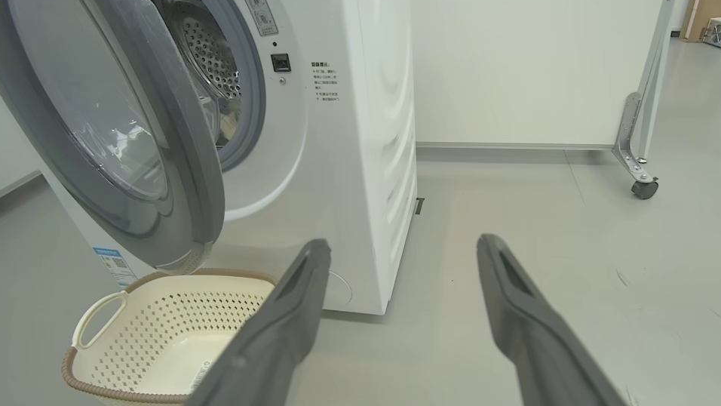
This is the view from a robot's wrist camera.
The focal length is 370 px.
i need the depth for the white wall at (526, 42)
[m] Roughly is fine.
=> Approximately 0.96 m.
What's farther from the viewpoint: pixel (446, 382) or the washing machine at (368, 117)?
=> Pixel (446, 382).
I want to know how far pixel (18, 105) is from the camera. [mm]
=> Approximately 555 mm.
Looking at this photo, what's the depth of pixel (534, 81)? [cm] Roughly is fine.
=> Approximately 101 cm.
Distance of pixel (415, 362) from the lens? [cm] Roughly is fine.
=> Approximately 63 cm.
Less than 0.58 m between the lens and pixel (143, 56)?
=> Yep.
